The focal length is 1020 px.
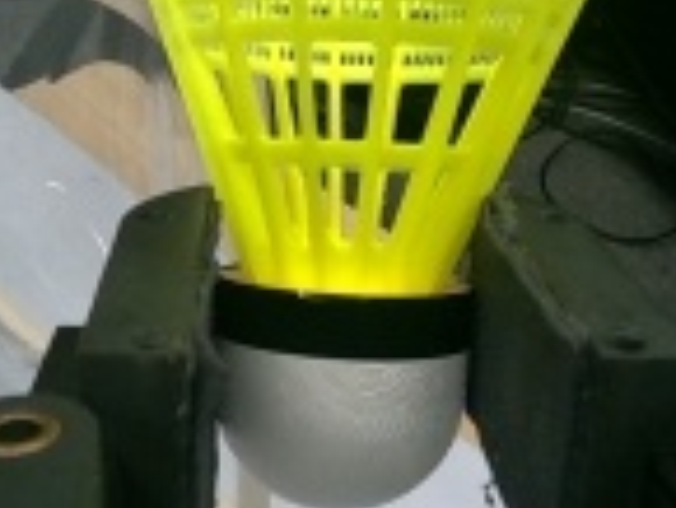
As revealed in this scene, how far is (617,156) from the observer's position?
6.088 ft

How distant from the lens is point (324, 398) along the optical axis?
3.50 inches

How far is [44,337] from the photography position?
0.370m

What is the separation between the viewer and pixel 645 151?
1879mm

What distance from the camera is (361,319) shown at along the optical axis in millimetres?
88

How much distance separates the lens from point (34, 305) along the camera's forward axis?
386mm

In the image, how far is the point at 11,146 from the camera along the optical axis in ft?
1.515
